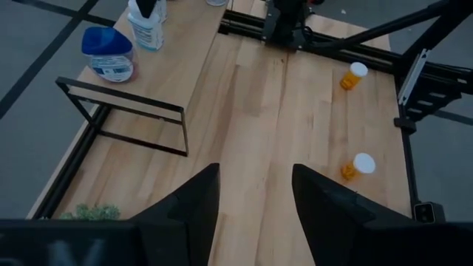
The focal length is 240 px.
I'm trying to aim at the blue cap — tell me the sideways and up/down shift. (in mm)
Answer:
left 202 / up 65
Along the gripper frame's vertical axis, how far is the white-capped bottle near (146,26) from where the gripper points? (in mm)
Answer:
up 92
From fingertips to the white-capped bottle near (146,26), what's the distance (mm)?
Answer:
398
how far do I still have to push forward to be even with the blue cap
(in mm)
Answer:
267
